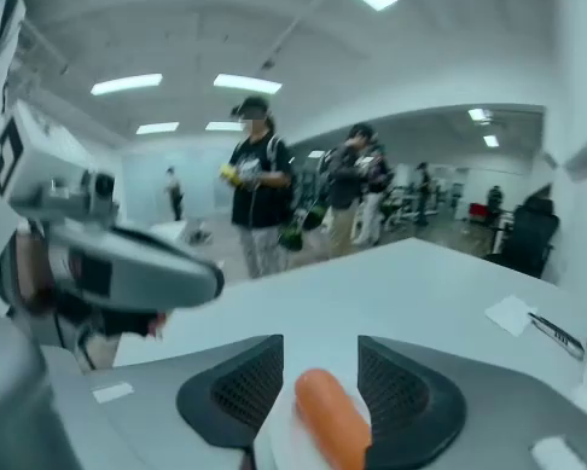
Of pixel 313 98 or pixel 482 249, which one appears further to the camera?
pixel 313 98

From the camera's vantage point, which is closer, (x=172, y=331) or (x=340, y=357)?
(x=340, y=357)

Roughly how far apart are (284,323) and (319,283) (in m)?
0.151

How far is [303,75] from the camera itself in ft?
11.161

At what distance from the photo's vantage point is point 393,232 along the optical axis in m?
3.483

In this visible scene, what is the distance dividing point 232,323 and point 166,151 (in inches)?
217.88

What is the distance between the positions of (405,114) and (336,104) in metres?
1.532

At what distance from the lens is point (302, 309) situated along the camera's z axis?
0.326 meters

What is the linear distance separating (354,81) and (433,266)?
366.0cm

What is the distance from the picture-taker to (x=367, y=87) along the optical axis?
8.046 ft

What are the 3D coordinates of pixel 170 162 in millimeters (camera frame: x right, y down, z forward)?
(-3229, -1882, 4269)

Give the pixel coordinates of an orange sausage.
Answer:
(332, 421)

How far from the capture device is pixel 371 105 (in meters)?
2.496

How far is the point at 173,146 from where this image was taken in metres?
4.186

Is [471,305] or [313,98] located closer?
[471,305]

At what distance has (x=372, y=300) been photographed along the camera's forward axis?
1.099 ft

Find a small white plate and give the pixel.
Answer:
[296, 468]

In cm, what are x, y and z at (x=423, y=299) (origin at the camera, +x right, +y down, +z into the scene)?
(27.2, 13.6, 31.3)

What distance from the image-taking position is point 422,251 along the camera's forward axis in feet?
1.883
